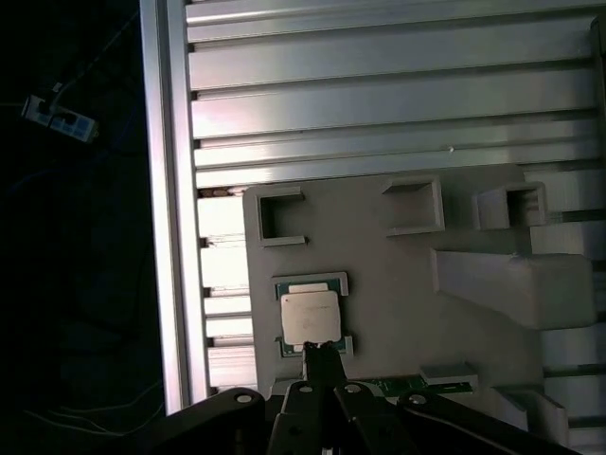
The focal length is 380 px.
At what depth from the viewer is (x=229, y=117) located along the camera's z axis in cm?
30.2

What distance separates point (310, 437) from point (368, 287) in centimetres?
20.9

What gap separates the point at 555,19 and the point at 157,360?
118.9cm

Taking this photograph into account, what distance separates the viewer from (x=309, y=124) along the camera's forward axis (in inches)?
11.76

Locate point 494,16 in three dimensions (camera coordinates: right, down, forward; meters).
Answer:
(0.153, -0.172, 0.292)

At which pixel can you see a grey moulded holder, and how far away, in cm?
(406, 294), 28.7 cm

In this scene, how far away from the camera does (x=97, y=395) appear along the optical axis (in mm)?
1152

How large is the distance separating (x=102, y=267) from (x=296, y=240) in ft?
3.54

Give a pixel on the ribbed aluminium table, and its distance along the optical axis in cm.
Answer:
[379,94], 29.6 cm

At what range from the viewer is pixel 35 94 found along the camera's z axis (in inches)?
46.01

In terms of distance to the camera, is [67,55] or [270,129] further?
[67,55]

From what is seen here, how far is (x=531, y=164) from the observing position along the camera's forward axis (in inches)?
11.45

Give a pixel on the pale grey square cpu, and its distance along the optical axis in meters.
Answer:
[311, 318], 0.275 meters

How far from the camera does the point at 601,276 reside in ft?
0.93

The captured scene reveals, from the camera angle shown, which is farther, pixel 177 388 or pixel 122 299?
pixel 122 299

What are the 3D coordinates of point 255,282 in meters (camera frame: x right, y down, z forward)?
(-0.036, 0.038, 0.293)

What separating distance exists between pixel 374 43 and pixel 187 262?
0.23 metres

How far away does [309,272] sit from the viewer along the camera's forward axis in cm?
29.1

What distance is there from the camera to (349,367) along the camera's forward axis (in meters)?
0.29
